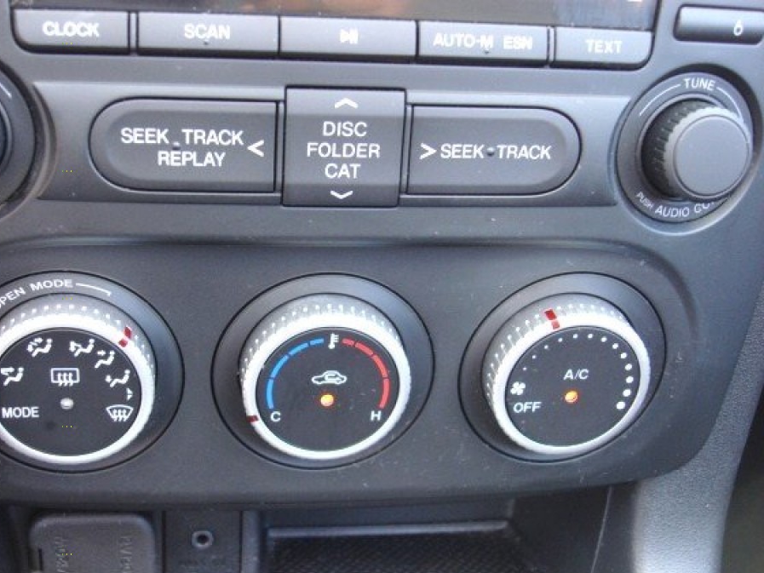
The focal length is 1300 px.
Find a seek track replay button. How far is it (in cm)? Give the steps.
Pixel: (186, 146)
Opposite edges: (90, 142), (274, 147)
Size in pixels = √((274 - 90)² + (147 - 142)²) = 184 px
Real size ≈ 4.7 cm
Depth = focal length · real size / size in pixels = 1300 · 4.7 / 184 = 33.2 cm
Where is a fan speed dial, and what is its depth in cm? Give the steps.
Pixel: (566, 375)
Opposite edges: (496, 420), (635, 332)
Size in pixels = √((635 - 496)² + (420 - 332)²) = 165 px
Real size ≈ 4.7 cm
Depth = focal length · real size / size in pixels = 1300 · 4.7 / 165 = 37.0 cm
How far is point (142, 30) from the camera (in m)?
0.33
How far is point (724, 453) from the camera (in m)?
0.41
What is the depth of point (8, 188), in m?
0.34
